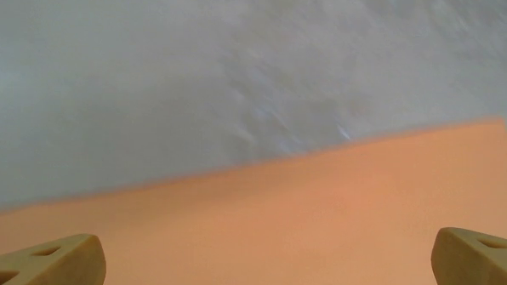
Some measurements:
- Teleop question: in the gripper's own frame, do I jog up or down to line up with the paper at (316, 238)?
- It's down in the gripper's frame.
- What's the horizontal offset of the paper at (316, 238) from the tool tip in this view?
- 3.5 centimetres to the right, roughly.
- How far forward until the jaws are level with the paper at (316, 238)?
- Around 9.6 centimetres forward.
